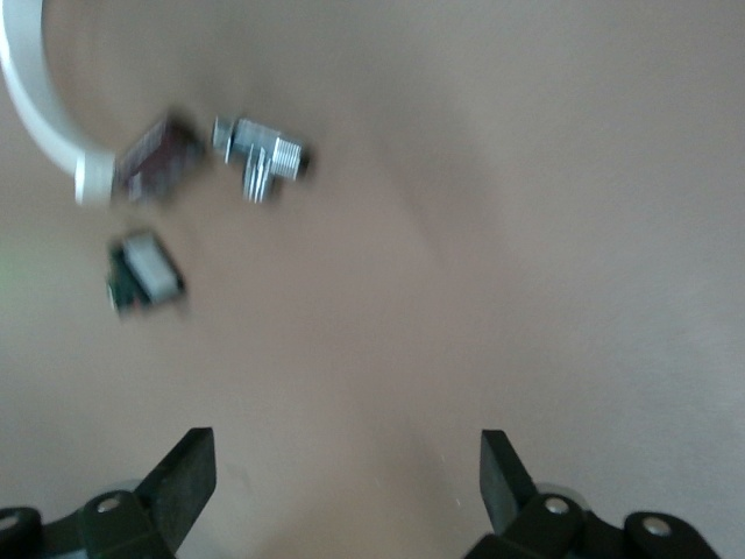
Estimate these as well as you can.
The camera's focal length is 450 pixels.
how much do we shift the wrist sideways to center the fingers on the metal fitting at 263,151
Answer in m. Estimate: 0.057 m left.
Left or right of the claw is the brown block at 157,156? That's left.
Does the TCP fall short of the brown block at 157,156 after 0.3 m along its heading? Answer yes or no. no
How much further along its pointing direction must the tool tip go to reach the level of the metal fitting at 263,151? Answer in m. Around 0.116 m to go.
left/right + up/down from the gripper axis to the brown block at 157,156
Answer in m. Shift 0.130 m left and 0.133 m up.
